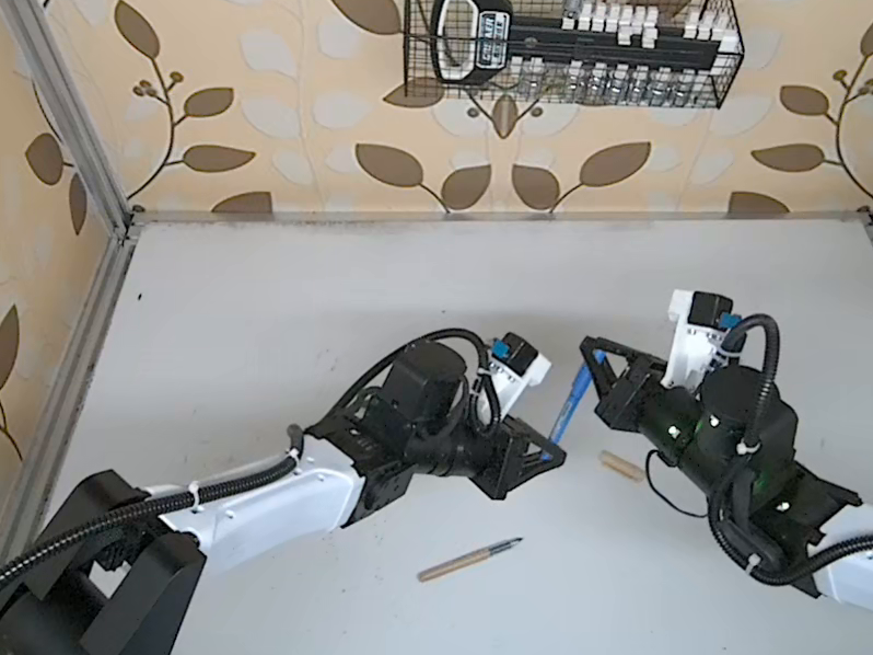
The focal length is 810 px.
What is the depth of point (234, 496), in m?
0.533
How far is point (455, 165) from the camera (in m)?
1.187
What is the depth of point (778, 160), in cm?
118.2
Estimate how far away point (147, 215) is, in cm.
126.2
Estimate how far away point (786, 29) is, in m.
1.018
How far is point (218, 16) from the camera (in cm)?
100.5
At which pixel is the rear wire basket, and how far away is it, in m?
(562, 10), 0.822 m
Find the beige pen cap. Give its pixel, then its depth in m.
(633, 472), 0.950 m
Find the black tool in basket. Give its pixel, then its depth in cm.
(478, 34), 84.7 cm
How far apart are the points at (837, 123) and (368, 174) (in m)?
0.673
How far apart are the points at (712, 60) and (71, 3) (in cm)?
76.9
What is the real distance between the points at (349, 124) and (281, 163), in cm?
13.0
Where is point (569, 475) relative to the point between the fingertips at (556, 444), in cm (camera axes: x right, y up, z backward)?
1.2, -3.0, 1.0
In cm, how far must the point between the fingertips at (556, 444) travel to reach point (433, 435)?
17.6
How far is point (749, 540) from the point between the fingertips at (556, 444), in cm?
24.1
